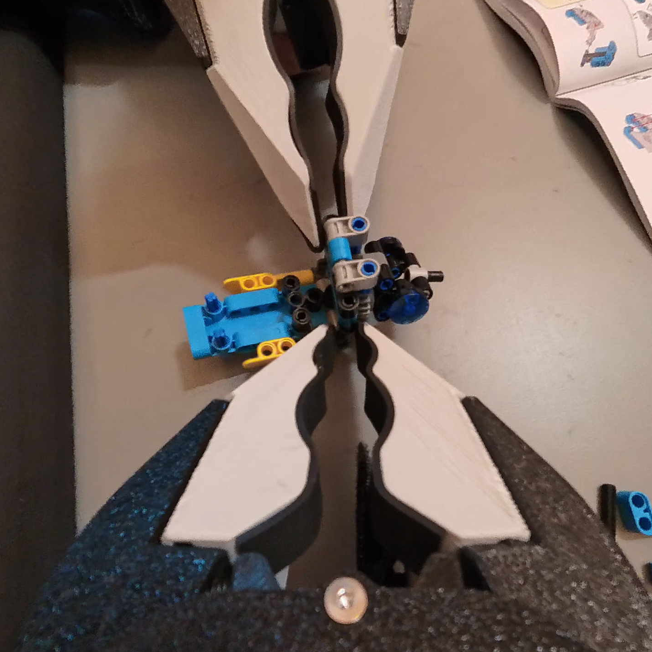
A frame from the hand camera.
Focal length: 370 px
- Estimate how far from the lens point (176, 72) is. Reply in plain English.
- The z-distance from the camera to point (176, 72) is 25 centimetres.
- Estimate how far from the lens point (145, 450) is. Reply in plain English.
- The z-distance from the camera to point (145, 450) is 16 centimetres.
- Estimate how far from the lens point (539, 141) is. Reply in plain English.
- The z-distance from the camera to point (539, 141) is 21 centimetres.
- Estimate how far from the lens point (164, 104) is. Reply in plain English.
- The z-distance from the camera to point (164, 104) is 24 centimetres.
- Estimate how far from the lens point (76, 175) is. Reply in plain English.
- The z-distance from the camera to point (76, 175) is 22 centimetres.
- Estimate how far from the lens point (240, 620) is. Reply in plain English.
- The z-distance from the camera to point (240, 620) is 5 centimetres.
- how far away is point (164, 104) from point (145, 450)
Reply in plain English.
- The straight-line distance between point (145, 450) and point (164, 104) is 20 centimetres.
